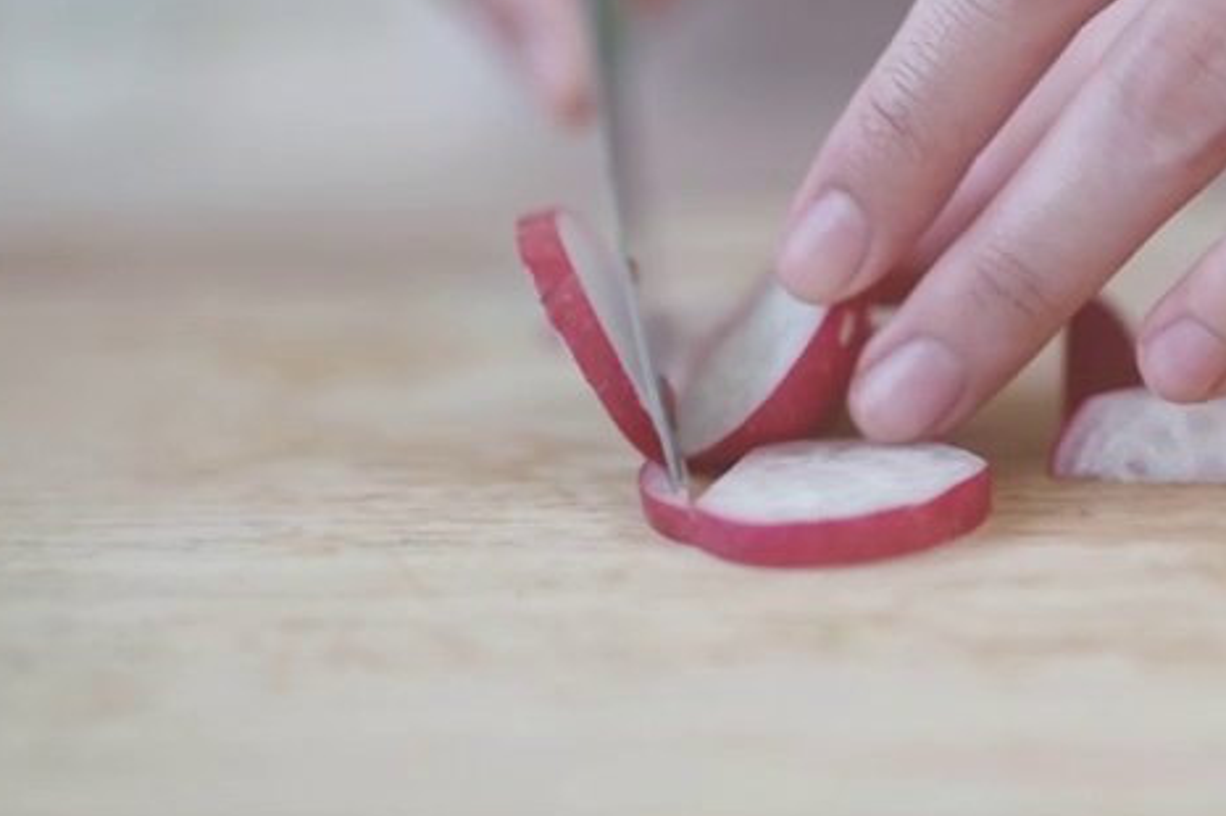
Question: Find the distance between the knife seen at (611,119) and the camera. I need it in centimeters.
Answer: approximately 57.1 centimeters

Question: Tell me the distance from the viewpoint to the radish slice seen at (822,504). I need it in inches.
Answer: approximately 19.2 inches

